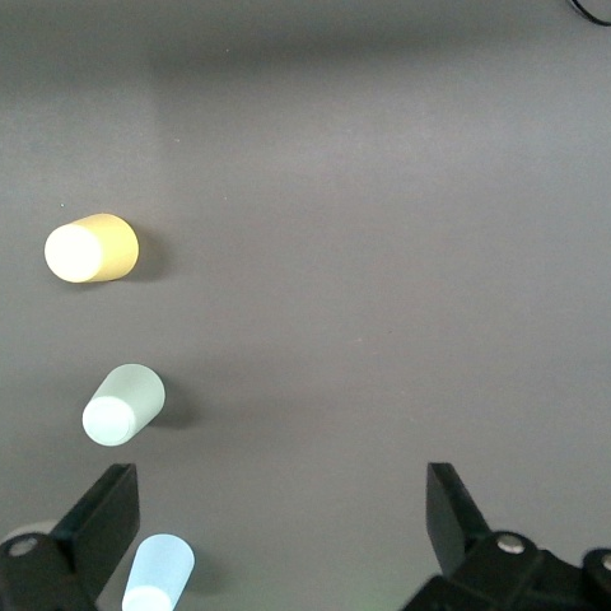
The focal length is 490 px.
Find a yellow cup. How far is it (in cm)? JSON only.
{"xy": [93, 248], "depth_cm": 48.0}
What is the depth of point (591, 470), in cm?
63.3
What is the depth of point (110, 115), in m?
0.533
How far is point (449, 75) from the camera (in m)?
0.535
